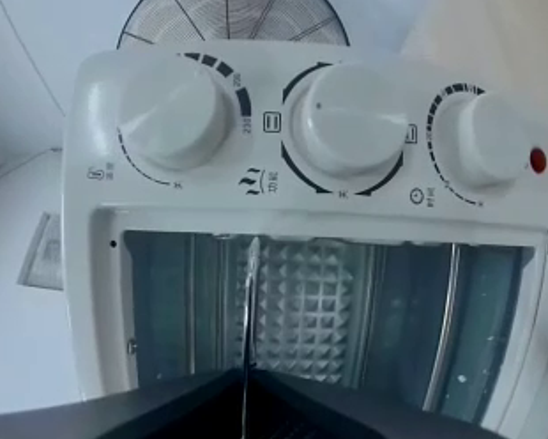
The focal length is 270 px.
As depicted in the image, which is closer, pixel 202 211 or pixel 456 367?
pixel 202 211

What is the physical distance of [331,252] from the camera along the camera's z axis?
13.85 inches

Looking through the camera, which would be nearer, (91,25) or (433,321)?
(433,321)

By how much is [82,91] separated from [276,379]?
14.1 centimetres

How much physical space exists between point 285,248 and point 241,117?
26.6cm

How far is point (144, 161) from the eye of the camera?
0.10m

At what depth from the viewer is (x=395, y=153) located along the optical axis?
8.5cm

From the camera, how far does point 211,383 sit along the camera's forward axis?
0.09 meters

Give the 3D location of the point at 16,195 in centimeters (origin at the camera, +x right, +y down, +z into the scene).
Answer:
(-165.6, -19.4, 131.2)

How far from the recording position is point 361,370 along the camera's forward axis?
0.34m

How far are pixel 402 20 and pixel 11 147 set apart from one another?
93.75 inches

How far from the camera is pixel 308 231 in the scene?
0.348 ft

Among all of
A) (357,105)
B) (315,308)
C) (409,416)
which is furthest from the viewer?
(315,308)

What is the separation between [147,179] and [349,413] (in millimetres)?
105

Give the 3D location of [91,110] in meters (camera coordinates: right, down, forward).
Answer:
(-0.074, -0.046, 0.093)

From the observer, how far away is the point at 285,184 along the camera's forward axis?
99 millimetres

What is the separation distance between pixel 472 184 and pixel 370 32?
1.14 metres

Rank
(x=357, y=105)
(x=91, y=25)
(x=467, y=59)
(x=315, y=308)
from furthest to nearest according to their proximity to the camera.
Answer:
(x=91, y=25), (x=315, y=308), (x=467, y=59), (x=357, y=105)

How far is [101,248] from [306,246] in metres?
0.28

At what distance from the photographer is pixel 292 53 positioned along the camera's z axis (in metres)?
0.10

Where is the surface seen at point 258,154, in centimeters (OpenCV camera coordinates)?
(-0.5, -2.4, 9.8)

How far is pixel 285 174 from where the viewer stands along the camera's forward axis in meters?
0.10

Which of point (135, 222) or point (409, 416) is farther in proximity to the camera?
point (135, 222)
